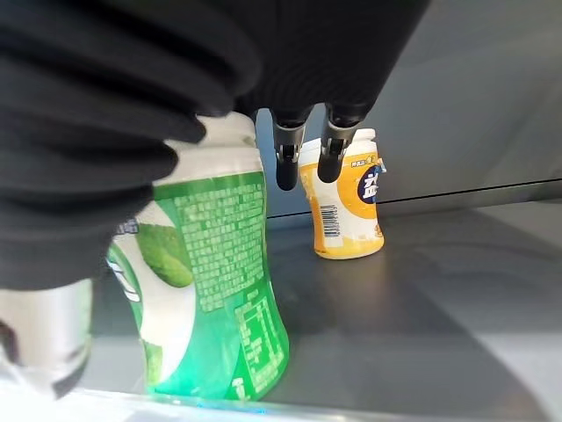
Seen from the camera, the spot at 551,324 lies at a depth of 118 millimeters.
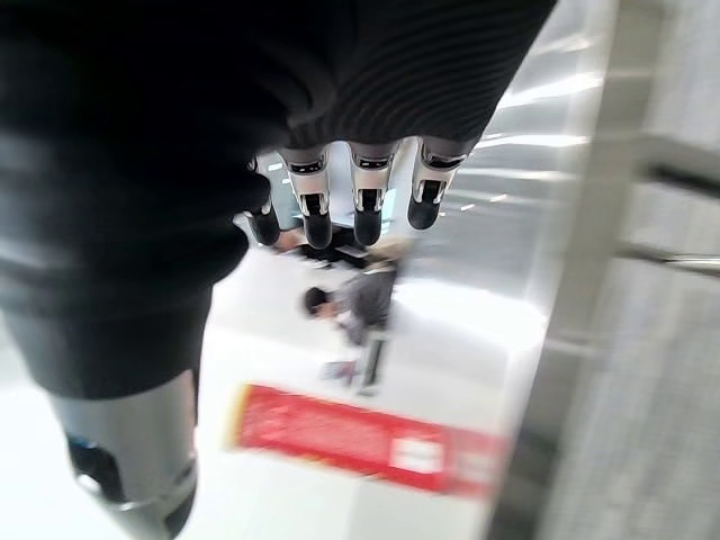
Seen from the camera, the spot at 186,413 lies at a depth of 94 millimeters.
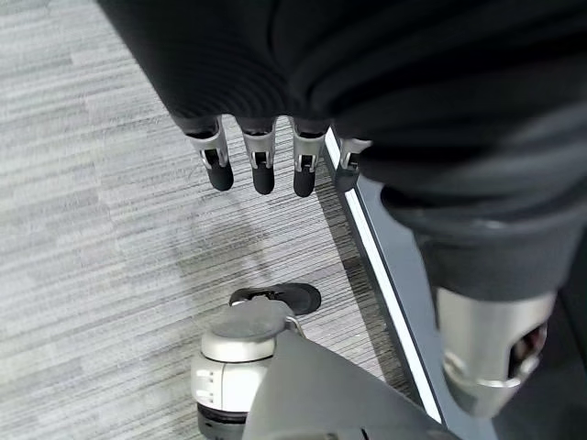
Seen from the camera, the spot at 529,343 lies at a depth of 92 millimeters.
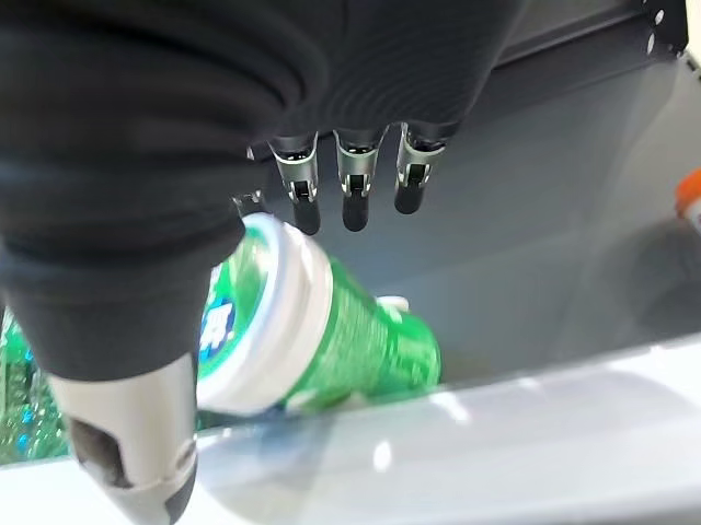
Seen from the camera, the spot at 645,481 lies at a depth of 101 millimeters.
